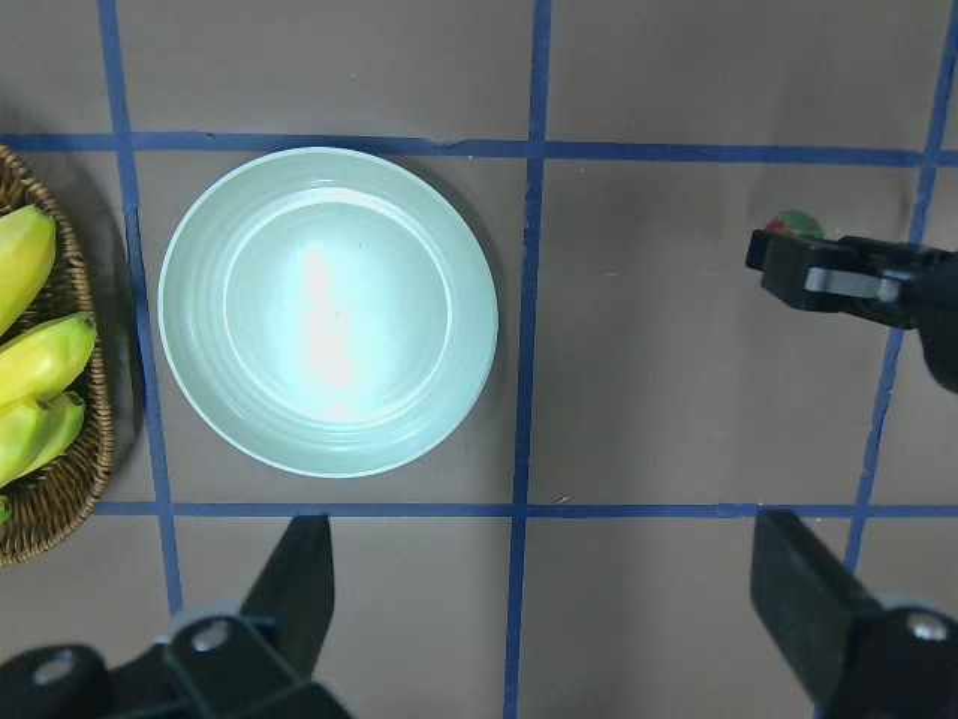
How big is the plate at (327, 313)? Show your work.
Real size ~ 19.5 cm
Edges: (159, 312), (496, 312)
Size in the image = 496 - 159 = 337 px
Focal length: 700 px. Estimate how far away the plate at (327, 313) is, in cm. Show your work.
Depth = focal length * real size / size in the image = 700 * 19.5 / 337 = 40.5 cm
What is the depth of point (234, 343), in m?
0.42
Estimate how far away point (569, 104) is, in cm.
40.2
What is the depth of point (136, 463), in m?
0.46
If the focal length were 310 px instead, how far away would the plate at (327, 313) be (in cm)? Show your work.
Depth = focal length * real size / size in the image = 310 * 19.5 / 337 = 17.9 cm
